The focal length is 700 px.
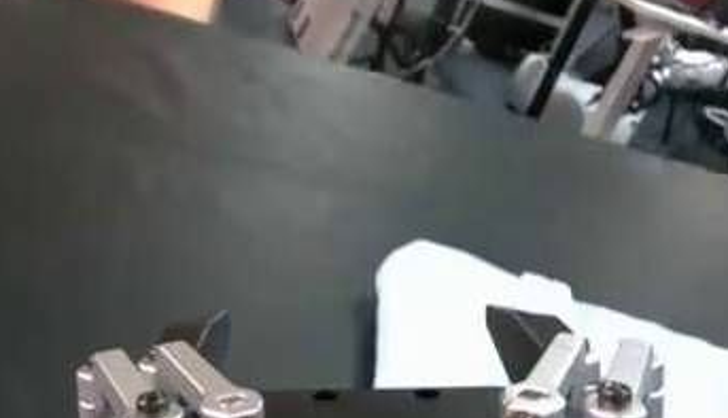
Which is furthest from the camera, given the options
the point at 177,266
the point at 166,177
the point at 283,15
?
the point at 283,15

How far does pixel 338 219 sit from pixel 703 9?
1.63 meters

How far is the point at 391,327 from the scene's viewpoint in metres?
0.28

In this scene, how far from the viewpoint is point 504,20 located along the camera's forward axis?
3929 mm

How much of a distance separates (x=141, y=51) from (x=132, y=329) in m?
0.25

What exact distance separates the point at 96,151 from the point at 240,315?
0.412 feet

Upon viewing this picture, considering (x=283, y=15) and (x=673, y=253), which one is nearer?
(x=673, y=253)

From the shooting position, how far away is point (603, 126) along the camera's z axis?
6.109 ft

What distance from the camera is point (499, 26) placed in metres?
3.94

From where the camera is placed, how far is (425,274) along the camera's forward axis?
0.30 m

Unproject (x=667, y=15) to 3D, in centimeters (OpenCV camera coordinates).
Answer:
(67.9, -43.4, 156.0)

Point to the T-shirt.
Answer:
(714, 402)

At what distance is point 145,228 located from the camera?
0.31 metres

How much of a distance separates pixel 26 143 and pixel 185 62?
157 millimetres

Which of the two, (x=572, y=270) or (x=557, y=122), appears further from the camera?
(x=557, y=122)

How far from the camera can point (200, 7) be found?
4.735 ft

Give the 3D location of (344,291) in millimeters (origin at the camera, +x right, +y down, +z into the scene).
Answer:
(-9, 37, 324)

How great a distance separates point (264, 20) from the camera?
122.28 inches
